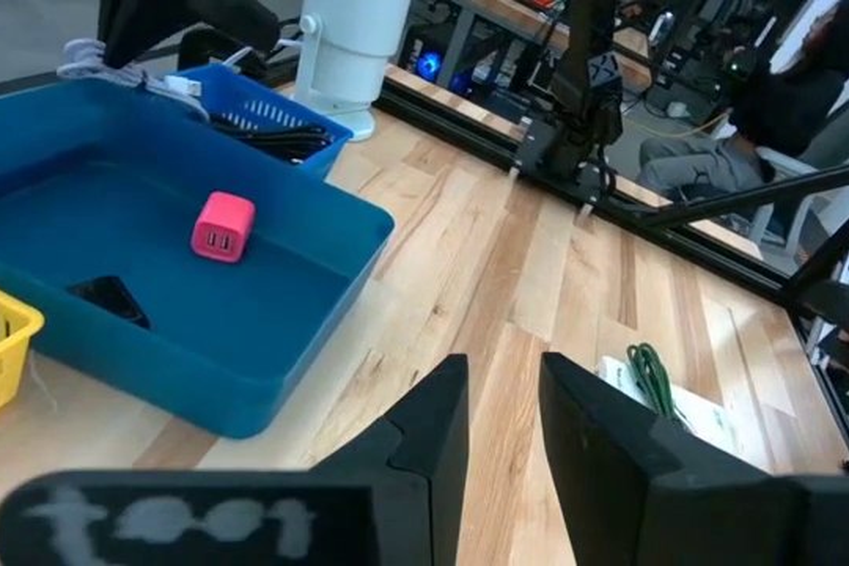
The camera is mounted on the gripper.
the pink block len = 49 mm
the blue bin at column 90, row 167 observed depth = 390 mm
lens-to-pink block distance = 352 mm
